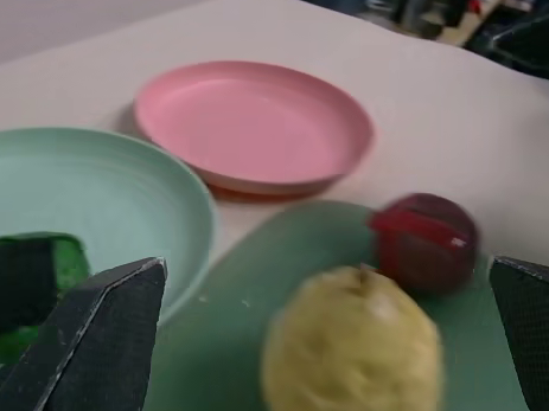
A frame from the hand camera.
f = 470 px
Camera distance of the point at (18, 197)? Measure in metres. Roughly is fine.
0.29
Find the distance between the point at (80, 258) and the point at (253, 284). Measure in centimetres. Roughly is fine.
9
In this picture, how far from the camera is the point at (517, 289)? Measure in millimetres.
89
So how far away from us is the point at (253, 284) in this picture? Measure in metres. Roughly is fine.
0.26
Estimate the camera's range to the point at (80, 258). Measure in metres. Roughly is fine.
0.21
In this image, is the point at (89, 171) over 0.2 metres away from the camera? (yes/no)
Yes.
